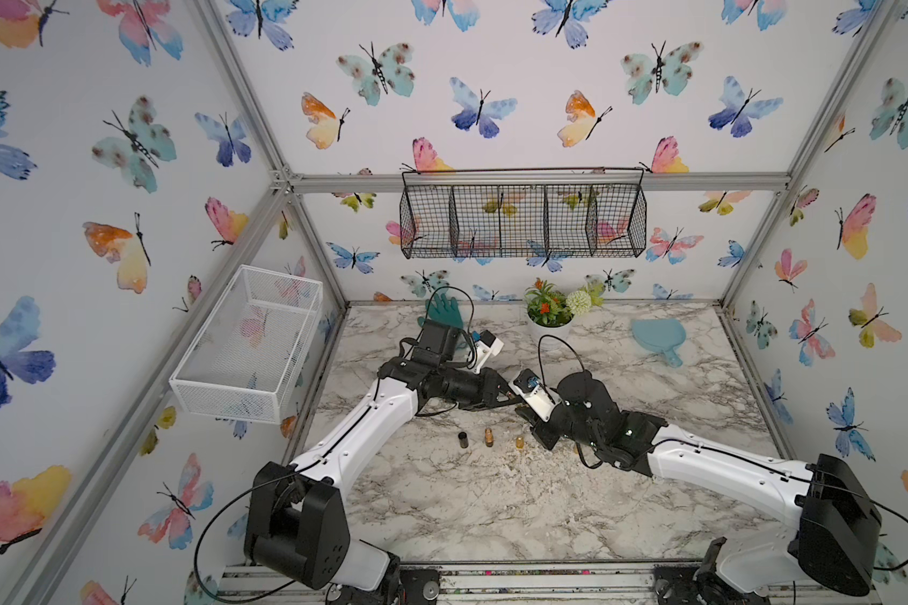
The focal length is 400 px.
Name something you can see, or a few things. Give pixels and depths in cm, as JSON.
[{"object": "artificial flower plant", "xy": [546, 305], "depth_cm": 100.3}]
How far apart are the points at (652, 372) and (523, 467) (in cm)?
43.1
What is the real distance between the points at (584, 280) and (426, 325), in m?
0.671
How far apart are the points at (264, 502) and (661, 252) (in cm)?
107.5
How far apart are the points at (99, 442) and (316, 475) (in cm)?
33.0
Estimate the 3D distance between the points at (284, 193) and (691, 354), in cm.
110.0
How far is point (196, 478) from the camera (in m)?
0.724
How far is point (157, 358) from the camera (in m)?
0.611
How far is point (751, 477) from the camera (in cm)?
47.6
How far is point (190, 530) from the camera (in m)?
0.708
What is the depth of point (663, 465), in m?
0.542
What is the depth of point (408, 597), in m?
0.739
